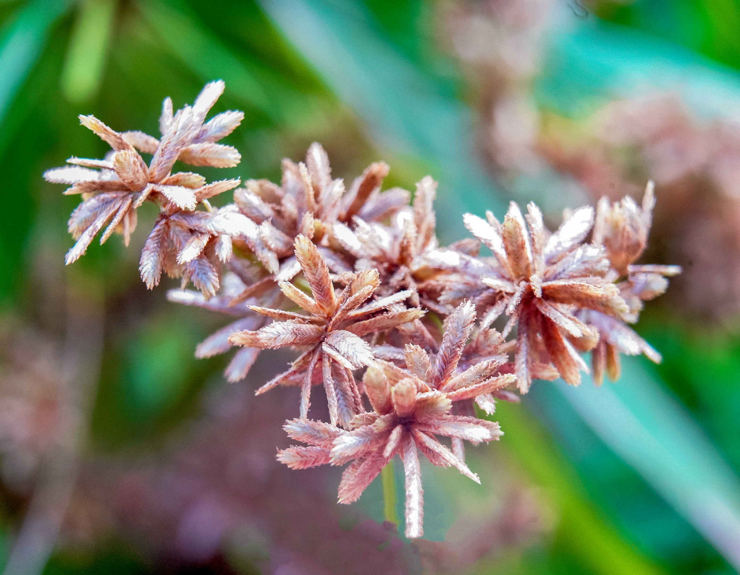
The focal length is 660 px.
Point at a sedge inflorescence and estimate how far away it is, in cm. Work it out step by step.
Pixel: (373, 290)
Opposite edges: (44, 175), (657, 361)
Apparent size = sqrt((657 - 44)**2 + (361 - 175)**2) = 641 px
Actual size ~ 5.2 cm
Depth = focal length * actual size / apparent size = 660 * 5.2 / 641 = 5.4 cm
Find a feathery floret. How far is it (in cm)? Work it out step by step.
Pixel: (404, 419)
Opposite edges: (295, 468), (495, 362)
Apparent size = sqrt((495 - 295)**2 + (468 - 362)**2) = 226 px
Actual size ~ 1.7 cm
Depth = focal length * actual size / apparent size = 660 * 1.7 / 226 = 5.0 cm
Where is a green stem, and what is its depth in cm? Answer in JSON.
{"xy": [389, 493], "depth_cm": 6.5}
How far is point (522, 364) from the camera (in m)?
0.053
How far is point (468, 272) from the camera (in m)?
0.055
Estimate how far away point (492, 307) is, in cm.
5.4
